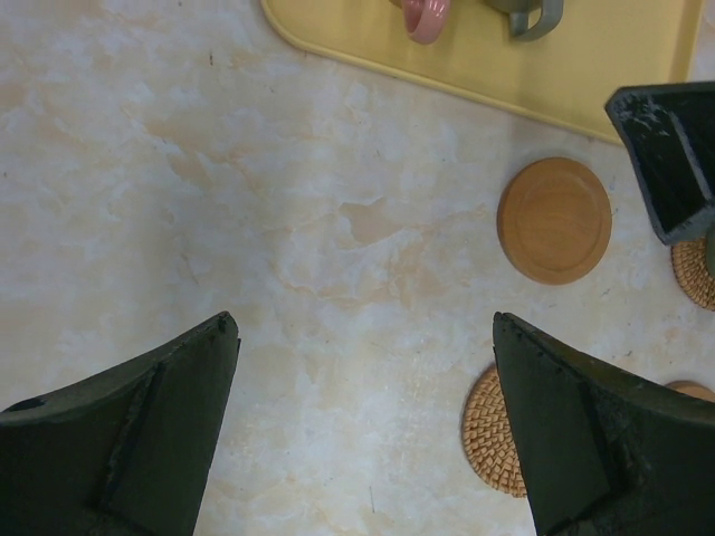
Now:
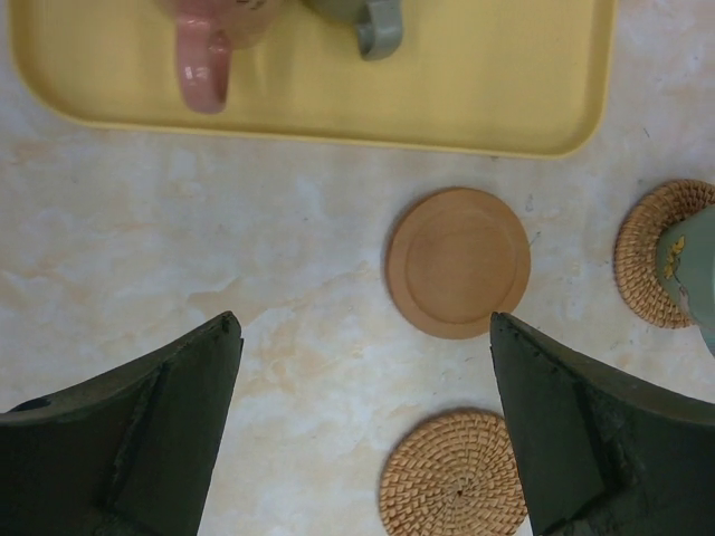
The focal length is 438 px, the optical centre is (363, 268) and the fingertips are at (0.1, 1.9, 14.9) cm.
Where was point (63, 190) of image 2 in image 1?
[261, 96]
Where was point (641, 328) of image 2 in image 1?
[688, 307]
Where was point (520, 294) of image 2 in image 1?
[599, 256]
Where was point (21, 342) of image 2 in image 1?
[198, 216]
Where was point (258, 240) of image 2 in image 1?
[404, 169]
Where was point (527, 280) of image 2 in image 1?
[606, 246]
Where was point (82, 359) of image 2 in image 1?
[244, 241]
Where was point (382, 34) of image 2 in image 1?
[546, 16]
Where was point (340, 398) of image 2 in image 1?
[445, 320]
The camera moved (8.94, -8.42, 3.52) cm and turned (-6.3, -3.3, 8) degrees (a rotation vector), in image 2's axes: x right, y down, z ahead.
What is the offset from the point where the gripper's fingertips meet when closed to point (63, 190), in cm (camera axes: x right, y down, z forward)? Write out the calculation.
Match in image 1: (261, 96)
Lens distortion: small
Corrected for the turn = (261, 96) rotated by (6.3, 3.3, -8) degrees = (256, 56)
Shift in x = 256 − 63 = 193 px
Pixels from centre = 256 − 363 = -107 px
Depth = (focal length × move right − pixels from centre × move ahead) ÷ shift = (438 × 8.94 − (-107) × 3.52) ÷ 193 = (3915.72 − (-376.64)) ÷ 193 = 4292.36 ÷ 193 = 22.2 cm
Right of the camera ≈ -15.4 cm
Down from the camera ≈ -4.0 cm
From the fingertips = (right, down, depth) − fingertips = (-15.4, -4.0, 22.2) − (0.1, 1.9, 14.9) = (-15.5, -5.9, 7.3) cm
Would the fingertips close on that exact spot? no
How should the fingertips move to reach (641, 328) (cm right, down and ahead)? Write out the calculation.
Match in image 1: (688, 307)
Lens distortion: small
Corrected for the turn = (688, 307) rotated by (6.3, 3.3, -8) degrees = (729, 210)
Shift in y = 210 − 328 = -118 px
Pixels from centre = 210 − 268 = -58 px
Depth = (focal length × move down − pixels from centre × move ahead) ÷ shift = (438 × (-8.42) − (-58) × 3.52) ÷ (-118) = (-3687.96 − (-204.16)) ÷ (-118) = -3483.8 ÷ (-118) = 29.5 cm
Right of the camera ≈ 19.0 cm
Down from the camera ≈ 4.1 cm
From the fingertips = (right, down, depth) − fingertips = (19.0, 4.1, 29.5) − (0.1, 1.9, 14.9) = (18.9, 2.2, 14.6) cm
Would the fingertips close on that exact spot? no
